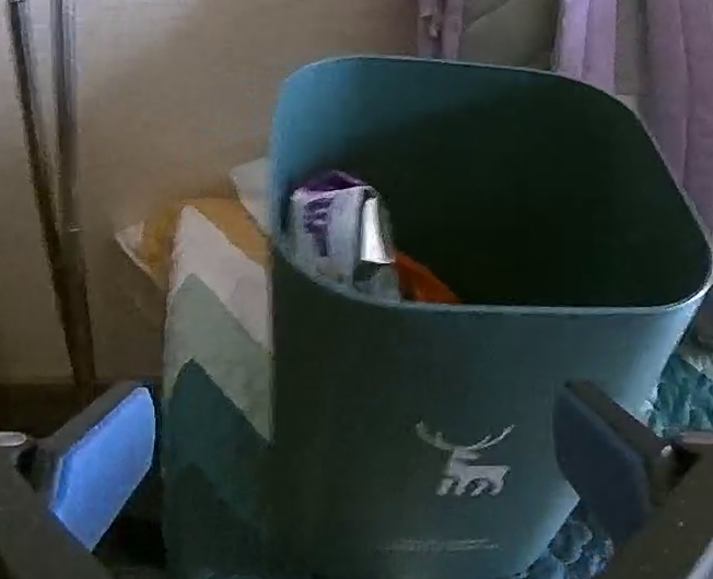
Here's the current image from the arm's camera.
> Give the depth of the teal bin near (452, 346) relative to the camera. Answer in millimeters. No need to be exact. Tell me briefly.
Looks like 350 mm.
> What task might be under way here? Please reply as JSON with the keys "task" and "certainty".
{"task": "putting something into a bin or taking something out of it", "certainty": "low"}
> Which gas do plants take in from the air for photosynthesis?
Carbon dioxide
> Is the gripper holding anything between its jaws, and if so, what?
No, it doesn't seem to be holding anything
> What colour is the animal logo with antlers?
White
